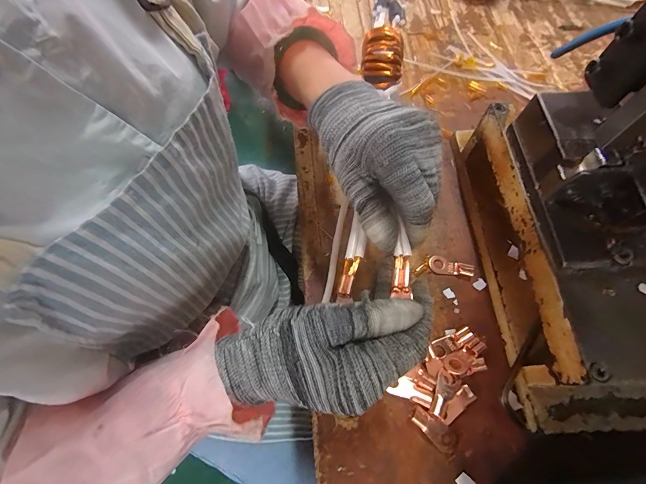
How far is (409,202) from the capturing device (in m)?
0.186

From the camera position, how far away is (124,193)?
6.62 inches

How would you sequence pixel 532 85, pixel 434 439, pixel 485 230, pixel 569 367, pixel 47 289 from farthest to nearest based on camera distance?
pixel 532 85, pixel 485 230, pixel 434 439, pixel 569 367, pixel 47 289

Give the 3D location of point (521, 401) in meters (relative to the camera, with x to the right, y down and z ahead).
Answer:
(0.161, 0.130, 0.252)

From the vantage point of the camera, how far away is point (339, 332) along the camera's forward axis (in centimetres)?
16.6

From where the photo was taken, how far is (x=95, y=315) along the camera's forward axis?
18.2 centimetres

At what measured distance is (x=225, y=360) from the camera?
0.177 m

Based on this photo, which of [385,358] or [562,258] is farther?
[562,258]

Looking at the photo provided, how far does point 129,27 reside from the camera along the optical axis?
0.567 feet

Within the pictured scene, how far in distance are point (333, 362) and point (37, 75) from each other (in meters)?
0.185

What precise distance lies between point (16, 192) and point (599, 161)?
0.327m

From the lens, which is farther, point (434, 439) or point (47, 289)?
point (434, 439)

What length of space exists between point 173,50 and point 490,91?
38.6 centimetres

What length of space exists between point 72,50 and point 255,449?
1.478 ft

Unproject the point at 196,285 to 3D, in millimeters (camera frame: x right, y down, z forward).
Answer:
(-109, 38, 268)

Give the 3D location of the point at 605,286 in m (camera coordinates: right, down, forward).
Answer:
(0.192, 0.030, 0.210)

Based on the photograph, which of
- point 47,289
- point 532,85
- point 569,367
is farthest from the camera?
point 532,85

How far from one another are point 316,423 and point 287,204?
11.37 inches

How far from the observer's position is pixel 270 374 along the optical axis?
16.5 cm

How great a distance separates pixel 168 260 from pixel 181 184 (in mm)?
52

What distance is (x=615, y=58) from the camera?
16.8 cm

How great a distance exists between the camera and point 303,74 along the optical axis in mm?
261

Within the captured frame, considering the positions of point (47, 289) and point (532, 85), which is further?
point (532, 85)
